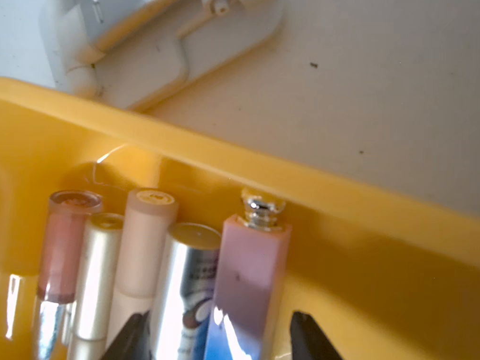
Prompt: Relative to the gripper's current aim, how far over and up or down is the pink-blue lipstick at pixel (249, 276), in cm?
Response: right by 1.0 and up by 0.9

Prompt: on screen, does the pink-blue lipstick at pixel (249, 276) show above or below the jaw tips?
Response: above

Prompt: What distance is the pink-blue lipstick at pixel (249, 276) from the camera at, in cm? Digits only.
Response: 10.1

